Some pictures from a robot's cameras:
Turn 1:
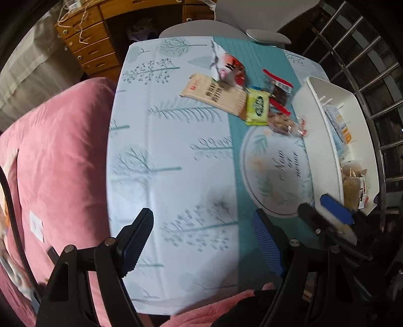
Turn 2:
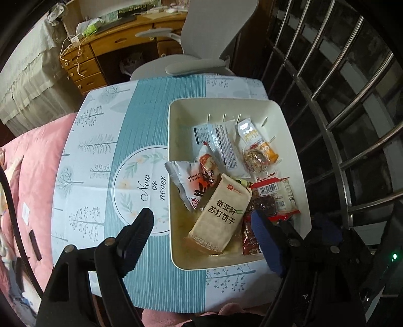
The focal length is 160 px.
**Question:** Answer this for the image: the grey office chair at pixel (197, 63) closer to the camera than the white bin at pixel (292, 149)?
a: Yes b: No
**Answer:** b: No

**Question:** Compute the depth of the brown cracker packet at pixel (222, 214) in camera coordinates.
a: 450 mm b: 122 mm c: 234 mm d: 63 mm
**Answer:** c: 234 mm

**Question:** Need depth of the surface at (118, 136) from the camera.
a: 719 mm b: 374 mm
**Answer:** b: 374 mm

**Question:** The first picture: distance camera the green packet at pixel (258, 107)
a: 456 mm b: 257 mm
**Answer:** b: 257 mm

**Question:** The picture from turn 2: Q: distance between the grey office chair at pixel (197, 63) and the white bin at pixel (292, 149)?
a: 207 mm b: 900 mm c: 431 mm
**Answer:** c: 431 mm

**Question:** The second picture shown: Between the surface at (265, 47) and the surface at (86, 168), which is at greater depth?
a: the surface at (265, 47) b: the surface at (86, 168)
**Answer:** a: the surface at (265, 47)

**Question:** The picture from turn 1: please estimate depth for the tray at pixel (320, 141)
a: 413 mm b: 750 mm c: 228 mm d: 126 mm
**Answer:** c: 228 mm

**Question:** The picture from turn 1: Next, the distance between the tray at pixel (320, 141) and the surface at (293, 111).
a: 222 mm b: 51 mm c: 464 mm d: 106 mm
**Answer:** d: 106 mm

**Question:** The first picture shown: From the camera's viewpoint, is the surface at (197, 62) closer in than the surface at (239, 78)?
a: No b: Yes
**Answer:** a: No

